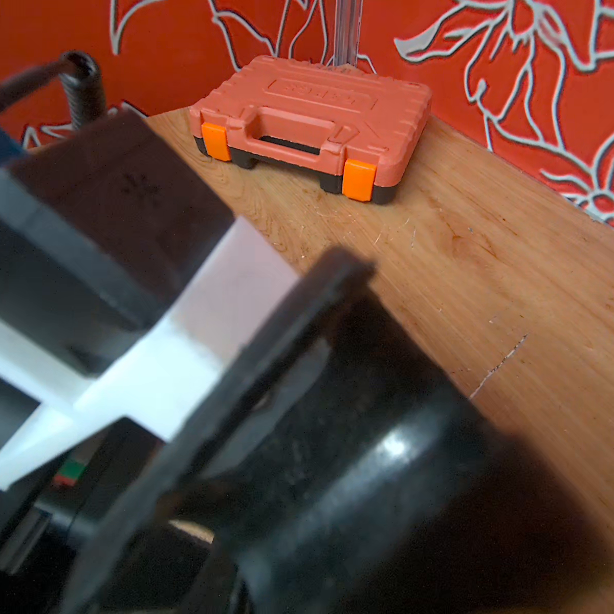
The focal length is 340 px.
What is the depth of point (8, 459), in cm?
7.9
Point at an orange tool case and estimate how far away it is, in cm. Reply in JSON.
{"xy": [308, 121], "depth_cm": 40.6}
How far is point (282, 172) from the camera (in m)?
0.44
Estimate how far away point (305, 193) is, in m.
0.41
